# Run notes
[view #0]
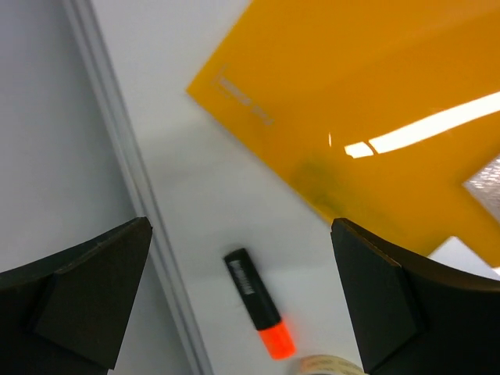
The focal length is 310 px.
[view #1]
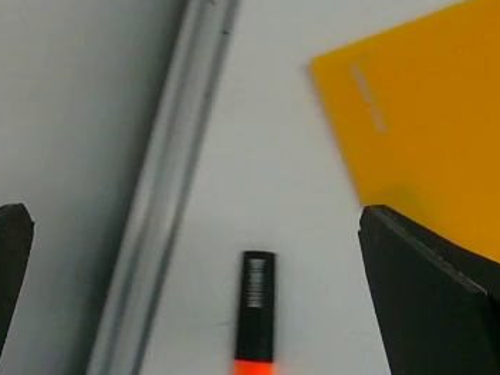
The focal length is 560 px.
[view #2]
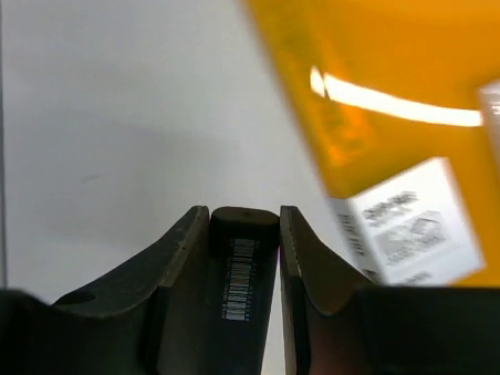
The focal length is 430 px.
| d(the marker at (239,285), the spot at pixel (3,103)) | 19.2 cm |
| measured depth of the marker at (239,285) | 13.4 cm |
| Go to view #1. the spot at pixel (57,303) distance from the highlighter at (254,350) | 19.6 cm |
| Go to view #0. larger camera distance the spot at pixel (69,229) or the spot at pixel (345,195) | the spot at pixel (69,229) |
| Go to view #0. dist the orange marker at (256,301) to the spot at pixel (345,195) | 11.9 cm |
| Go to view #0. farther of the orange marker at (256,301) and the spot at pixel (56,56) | the spot at pixel (56,56) |
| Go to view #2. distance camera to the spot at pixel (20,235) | 26.7 cm |
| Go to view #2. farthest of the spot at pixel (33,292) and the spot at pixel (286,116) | the spot at pixel (33,292) |
